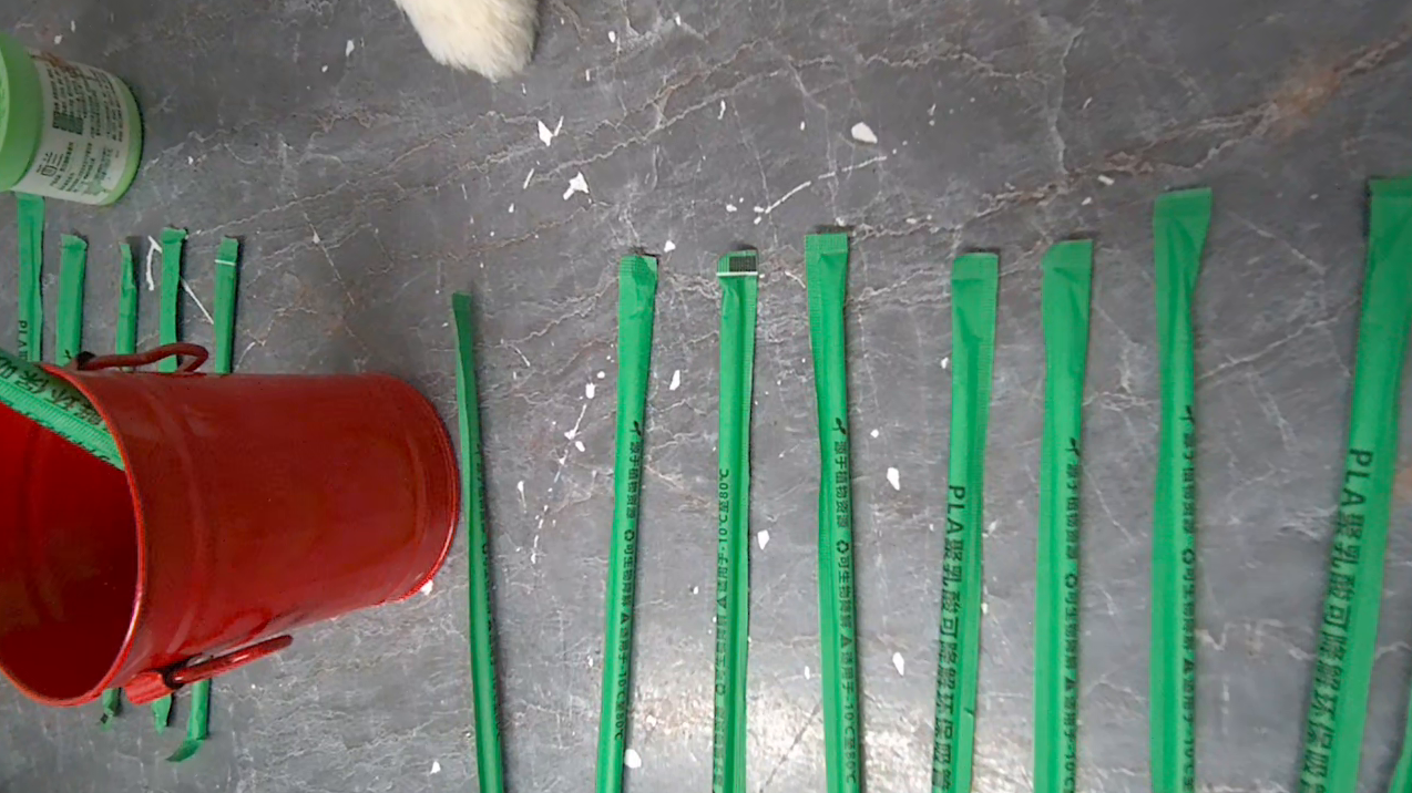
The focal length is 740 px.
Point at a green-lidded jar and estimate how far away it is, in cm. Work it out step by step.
Pixel: (34, 112)
Edge pixels: (16, 193), (51, 56)
Size in pixels = sqrt((51 - 16)^2 + (193 - 56)^2) = 141 px
Real size: about 6.0 cm
Depth = focal length * real size / size in pixels = 740 * 6.0 / 141 = 31.5 cm
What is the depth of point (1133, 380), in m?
0.21
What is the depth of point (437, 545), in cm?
30.0
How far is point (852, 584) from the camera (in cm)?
24.7
